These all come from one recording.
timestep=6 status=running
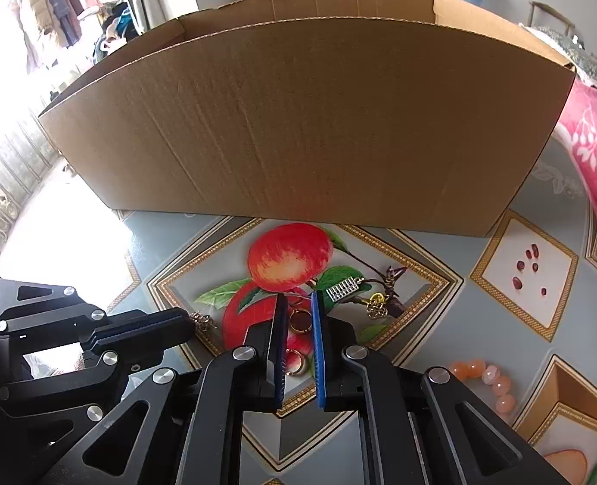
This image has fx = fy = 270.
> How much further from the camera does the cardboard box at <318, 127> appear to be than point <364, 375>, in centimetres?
Estimated 3.0cm.
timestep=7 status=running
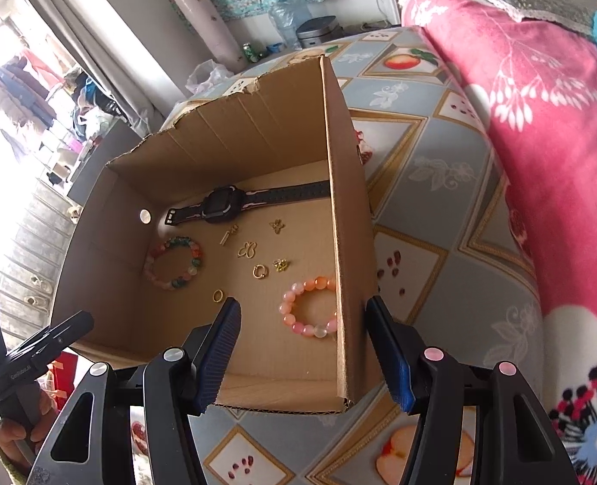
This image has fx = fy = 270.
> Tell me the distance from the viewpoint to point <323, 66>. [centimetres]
Estimated at 16.3cm.
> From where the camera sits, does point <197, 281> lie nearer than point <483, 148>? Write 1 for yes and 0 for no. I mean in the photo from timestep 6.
0
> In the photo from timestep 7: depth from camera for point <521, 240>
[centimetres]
That's 15.3cm.
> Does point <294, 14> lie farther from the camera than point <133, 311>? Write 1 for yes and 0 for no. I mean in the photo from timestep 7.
1
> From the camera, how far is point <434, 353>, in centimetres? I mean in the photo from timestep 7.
Roughly 7.1cm from the viewpoint.
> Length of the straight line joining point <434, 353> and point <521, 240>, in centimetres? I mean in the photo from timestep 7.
Estimated: 15.8cm.
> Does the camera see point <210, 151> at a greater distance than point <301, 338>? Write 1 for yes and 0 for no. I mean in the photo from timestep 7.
1
